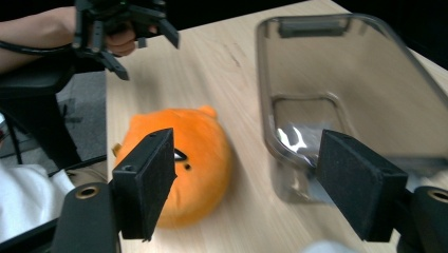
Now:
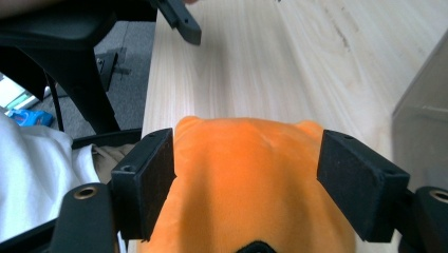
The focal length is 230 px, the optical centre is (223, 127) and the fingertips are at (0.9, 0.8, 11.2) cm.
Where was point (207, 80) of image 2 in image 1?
[149, 102]
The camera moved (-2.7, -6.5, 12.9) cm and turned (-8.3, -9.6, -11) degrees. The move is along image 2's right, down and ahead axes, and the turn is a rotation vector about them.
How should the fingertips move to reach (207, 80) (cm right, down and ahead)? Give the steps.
Same point in image 1: (149, 102)
Lens distortion: small
Corrected for the turn = (149, 102) rotated by (8.3, 9.6, 11) degrees = (197, 59)
Parallax in y = 59 - 80 = -21 px
Pixels from centre = 59 - 127 = -68 px
Depth = (focal length * move down - pixels from centre * move ahead) / parallax = (230 * (-6.5) - (-68) * 12.9) / (-21) = (-1495 - (-877.2)) / (-21) = -617.8 / (-21) = 29.4 cm
Right of the camera = (x - centre x) * depth / focal length = (207 - 223) * 29.4 / 230 = -2.0 cm
Down from the camera = (y - centre y) * depth / focal length = (80 - 127) * 29.4 / 230 = -6.0 cm
From the fingertips = (right, down, depth) - fingertips = (-2.0, -6.0, 29.4) - (0.9, 0.8, 11.2) = (-2.9, -6.8, 18.2) cm
Between the fingers? no
